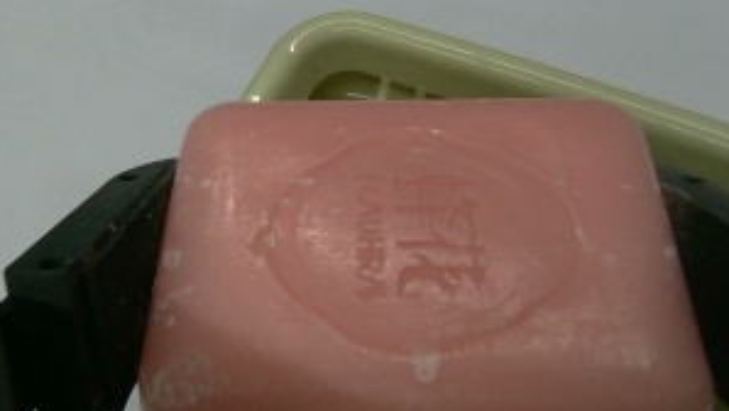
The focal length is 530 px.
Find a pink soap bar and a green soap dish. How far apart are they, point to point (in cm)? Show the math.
Pink soap bar: pixel (419, 292), depth ~ 6.9 cm
Green soap dish: pixel (355, 55), depth ~ 13.4 cm
Gap in the image plane ~ 4.5 cm
Depth gap = 13.4 - 6.9 = 6.5 cm
Straight-line distance = sqrt(gap in the image plane**2 + depth gap**2) = sqrt(4.5**2 + 6.5**2) = 7.9 cm
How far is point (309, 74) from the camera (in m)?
0.133
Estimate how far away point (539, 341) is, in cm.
6.7
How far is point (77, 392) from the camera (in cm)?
6.6
